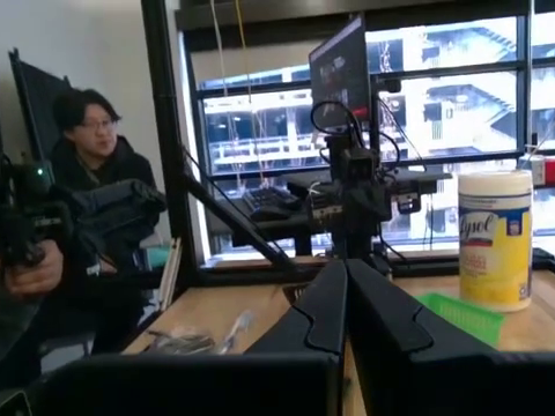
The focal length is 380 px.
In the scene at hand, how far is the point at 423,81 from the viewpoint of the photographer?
336.4cm

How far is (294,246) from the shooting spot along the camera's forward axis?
1.11 metres

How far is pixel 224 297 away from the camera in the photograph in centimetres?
73.0

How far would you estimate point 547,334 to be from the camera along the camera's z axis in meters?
0.46

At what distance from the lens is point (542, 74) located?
10.240 feet

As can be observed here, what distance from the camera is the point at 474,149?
131.34 inches

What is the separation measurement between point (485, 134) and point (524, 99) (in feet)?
1.48

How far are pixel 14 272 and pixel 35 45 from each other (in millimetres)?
2632

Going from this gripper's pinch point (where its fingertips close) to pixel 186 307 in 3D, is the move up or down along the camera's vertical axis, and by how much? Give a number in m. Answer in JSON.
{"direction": "down", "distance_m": 0.163}

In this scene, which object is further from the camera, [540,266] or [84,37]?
[84,37]

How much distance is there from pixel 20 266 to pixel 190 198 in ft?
0.97

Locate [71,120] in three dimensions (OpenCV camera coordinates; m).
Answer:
(-0.766, -0.326, 1.476)

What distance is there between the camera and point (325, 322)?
6.7 centimetres

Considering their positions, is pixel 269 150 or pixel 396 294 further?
pixel 269 150

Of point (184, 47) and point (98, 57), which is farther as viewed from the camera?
point (184, 47)

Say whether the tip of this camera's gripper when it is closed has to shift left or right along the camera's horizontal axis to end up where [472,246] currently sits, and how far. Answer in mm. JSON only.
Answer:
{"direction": "right", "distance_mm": 275}

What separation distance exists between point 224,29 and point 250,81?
0.52 m

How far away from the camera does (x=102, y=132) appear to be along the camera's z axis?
1.50 meters

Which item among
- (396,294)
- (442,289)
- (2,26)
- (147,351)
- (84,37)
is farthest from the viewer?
(84,37)

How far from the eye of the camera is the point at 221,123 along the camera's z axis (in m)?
3.65

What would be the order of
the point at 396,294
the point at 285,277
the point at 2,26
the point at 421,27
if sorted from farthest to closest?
1. the point at 421,27
2. the point at 2,26
3. the point at 285,277
4. the point at 396,294

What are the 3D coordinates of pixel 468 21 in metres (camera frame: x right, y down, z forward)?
(1.710, -1.673, 3.195)

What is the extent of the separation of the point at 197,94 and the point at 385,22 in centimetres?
187.6

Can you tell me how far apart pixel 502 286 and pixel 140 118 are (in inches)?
126.07

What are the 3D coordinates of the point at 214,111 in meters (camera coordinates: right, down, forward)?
(-0.588, -0.918, 3.647)

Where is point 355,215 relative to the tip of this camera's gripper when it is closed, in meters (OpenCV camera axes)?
(0.096, -0.008, 0.444)

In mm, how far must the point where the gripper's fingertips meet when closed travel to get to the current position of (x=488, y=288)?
529
